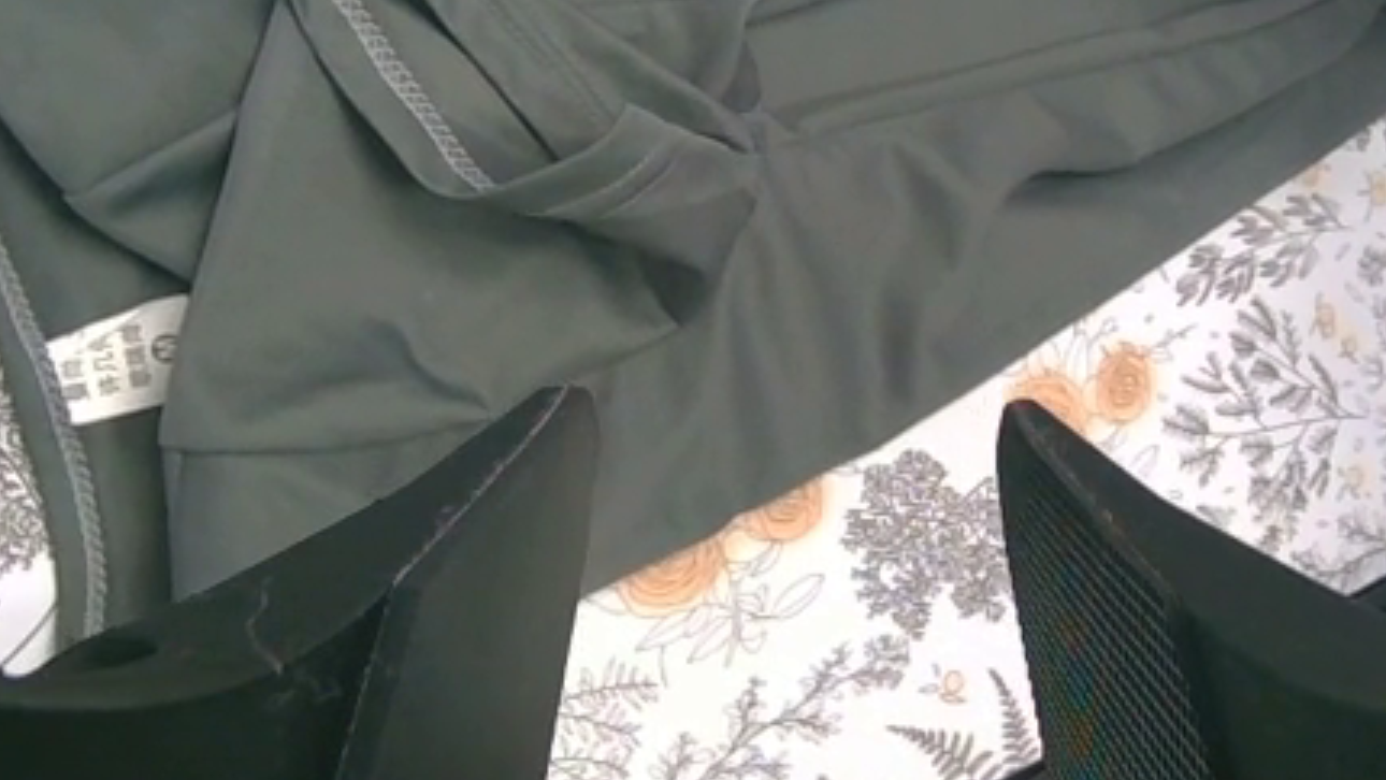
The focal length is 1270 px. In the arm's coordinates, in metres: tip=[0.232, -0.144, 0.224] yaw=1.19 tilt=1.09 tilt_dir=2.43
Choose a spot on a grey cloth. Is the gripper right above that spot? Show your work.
Grey cloth: pixel (739, 69)
Going straight down, the gripper lands at: (379, 413)
Error right in the picture ≈ 0.097 m
Error up in the picture ≈ 0.099 m
Picture right, in the arm's axes = (cos(yaw), sin(yaw)) = (cos(1.19), sin(1.19)) = (0.372, 0.928)
Picture up, in the arm's axes = (-sin(yaw), cos(yaw)) = (-0.928, 0.372)
Move = error right · picture right + error up · picture up = 0.097 · (0.372, 0.928) + 0.099 · (-0.928, 0.372) = (-0.056, 0.127) m
Target = tip + move = (0.232, -0.144) + (-0.056, 0.127) = (0.176, -0.017) m
Length of the move = √((-0.056)² + 0.127²) = 0.139 m
Lined up (within 0.02 m)? 0.139 ≥ 0.02, so no
